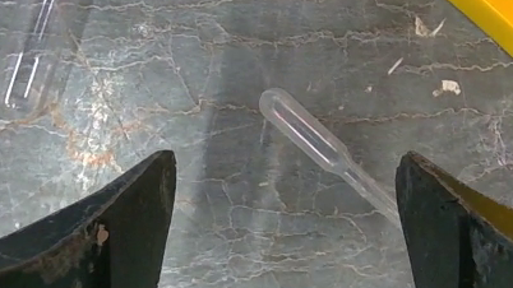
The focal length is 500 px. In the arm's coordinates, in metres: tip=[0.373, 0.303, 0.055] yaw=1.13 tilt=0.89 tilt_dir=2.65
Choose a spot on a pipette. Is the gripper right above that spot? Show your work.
Pipette: pixel (281, 108)
Where the gripper would land: (278, 152)
Offset right in the image ≈ 0.001 m
Offset up in the image ≈ 0.016 m
Image right, in the arm's axes = (cos(yaw), sin(yaw)) = (cos(1.13), sin(1.13)) = (0.427, 0.904)
Image up, in the arm's axes = (-sin(yaw), cos(yaw)) = (-0.904, 0.427)
Move = offset right * image right + offset up * image up = 0.001 * (0.427, 0.904) + 0.016 * (-0.904, 0.427) = (-0.014, 0.008) m
Target = tip + move = (0.373, 0.303) + (-0.014, 0.008) = (0.359, 0.311) m
Distance to move = sqrt((-0.014)^2 + 0.008^2) = 0.016 m
Lined up (within 0.02 m)? 0.016 < 0.02, so yes
